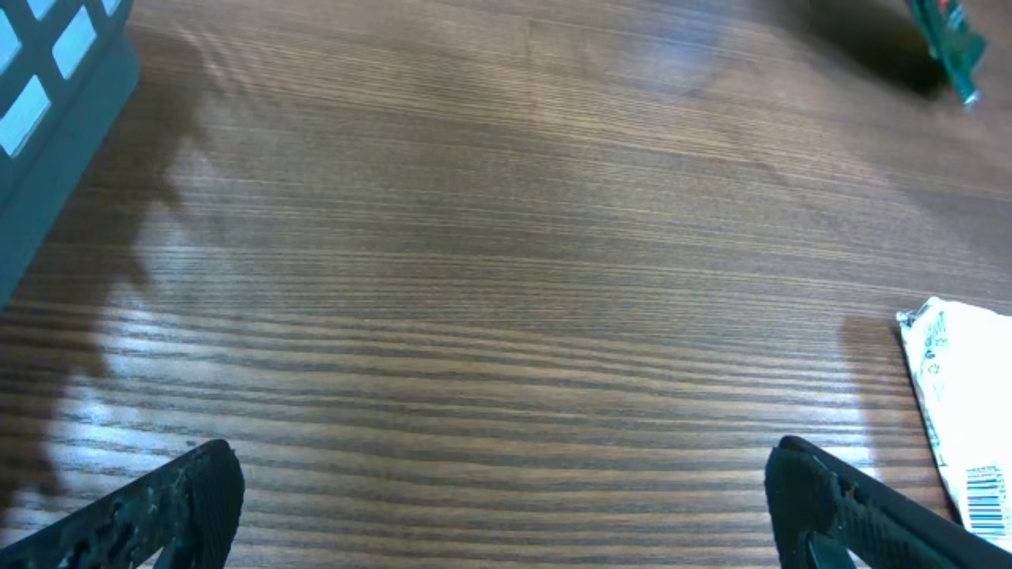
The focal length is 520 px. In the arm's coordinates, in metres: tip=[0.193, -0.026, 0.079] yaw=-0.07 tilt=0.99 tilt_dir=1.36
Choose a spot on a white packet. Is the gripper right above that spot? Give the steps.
White packet: at (957, 337)
Going straight down, the gripper lands at: (444, 519)
Offset right in the picture ~ 0.236 m
Offset up in the picture ~ 0.084 m
Picture right, in the arm's axes = (cos(yaw), sin(yaw)) = (cos(-0.07), sin(-0.07)) = (0.998, -0.070)
Picture up, in the arm's axes = (-sin(yaw), cos(yaw)) = (0.070, 0.998)
Move = offset right * picture right + offset up * picture up = 0.236 * (0.998, -0.070) + 0.084 * (0.070, 0.998) = (0.241, 0.067) m
Target = tip + move = (0.193, -0.026) + (0.241, 0.067) = (0.434, 0.041) m
Length of the move = sqrt(0.241**2 + 0.067**2) = 0.250 m
Lined up (within 0.02 m)? 0.250 >= 0.02, so no
